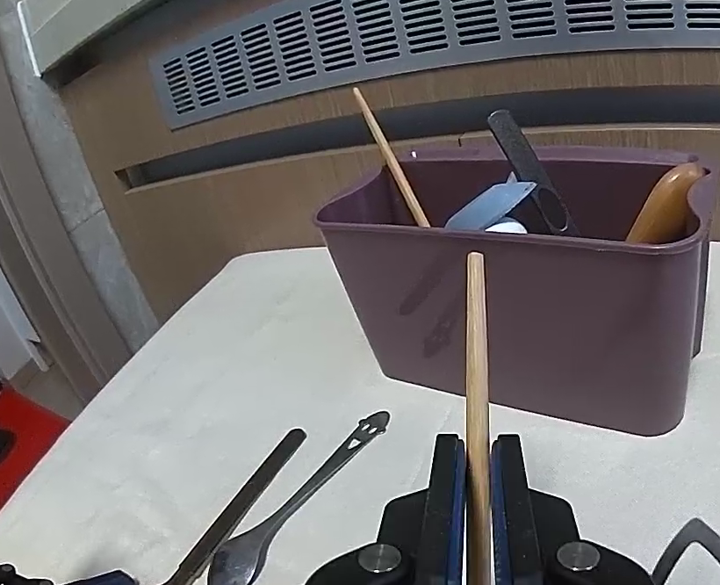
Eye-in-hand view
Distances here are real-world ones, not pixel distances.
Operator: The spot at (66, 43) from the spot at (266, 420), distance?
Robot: roughly 48.4 centimeters
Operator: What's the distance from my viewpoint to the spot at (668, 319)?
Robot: roughly 17.8 centimeters
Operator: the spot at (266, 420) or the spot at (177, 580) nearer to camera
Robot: the spot at (177, 580)
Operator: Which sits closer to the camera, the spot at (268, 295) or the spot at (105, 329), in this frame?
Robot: the spot at (268, 295)
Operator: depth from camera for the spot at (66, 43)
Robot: roughly 49.7 centimeters
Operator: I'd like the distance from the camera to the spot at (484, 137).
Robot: roughly 36.9 centimeters
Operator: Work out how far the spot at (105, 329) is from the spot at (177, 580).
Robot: roughly 50.4 centimeters
